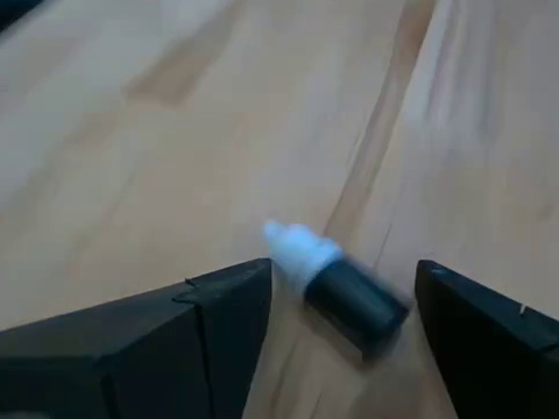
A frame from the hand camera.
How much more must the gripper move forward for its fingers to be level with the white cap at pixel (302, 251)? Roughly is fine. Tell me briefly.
About 6 mm along the axis.

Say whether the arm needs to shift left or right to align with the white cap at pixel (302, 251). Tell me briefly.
From what I can see, left.

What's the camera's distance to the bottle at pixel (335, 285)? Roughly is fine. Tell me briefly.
About 103 mm.

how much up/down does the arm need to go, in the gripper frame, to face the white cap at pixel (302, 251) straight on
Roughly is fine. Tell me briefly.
About 5 mm up.

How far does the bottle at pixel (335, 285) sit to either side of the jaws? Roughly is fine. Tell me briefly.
5 mm left.

